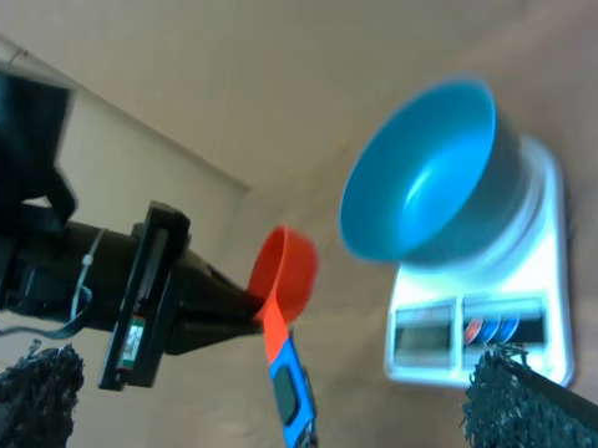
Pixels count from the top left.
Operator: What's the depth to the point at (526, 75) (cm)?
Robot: Roughly 42.4 cm
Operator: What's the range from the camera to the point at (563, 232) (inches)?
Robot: Roughly 11.8 in
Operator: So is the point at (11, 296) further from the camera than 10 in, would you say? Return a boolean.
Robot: False
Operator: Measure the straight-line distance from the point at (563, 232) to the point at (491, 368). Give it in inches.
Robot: Roughly 10.2 in
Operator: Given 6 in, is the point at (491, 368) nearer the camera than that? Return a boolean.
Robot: True
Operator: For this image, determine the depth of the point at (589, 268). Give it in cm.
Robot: Roughly 28.6 cm
